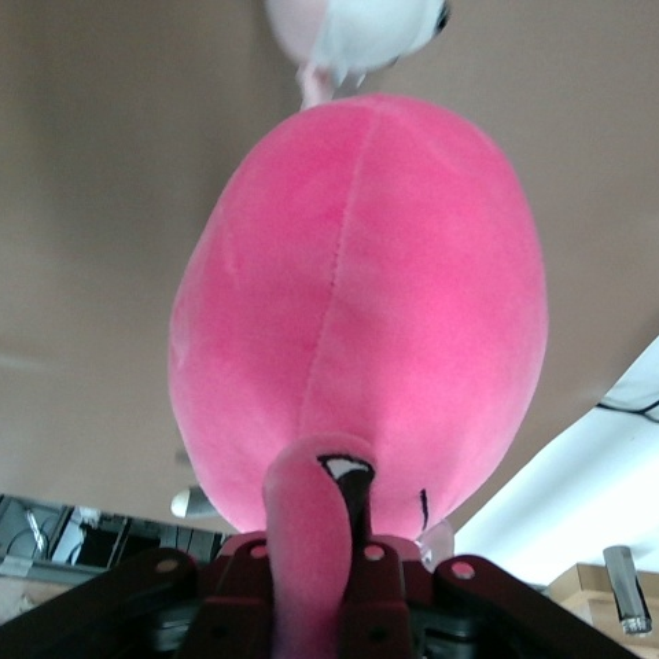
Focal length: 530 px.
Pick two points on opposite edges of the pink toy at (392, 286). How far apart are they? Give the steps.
Actual size ≈ 14.5 cm
Edges: (211, 498), (503, 158)
Size in pixels = √((503 - 211)² + (498 - 158)²) = 448 px
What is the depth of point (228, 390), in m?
0.14
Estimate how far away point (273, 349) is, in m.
0.14
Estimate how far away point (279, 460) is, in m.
0.12
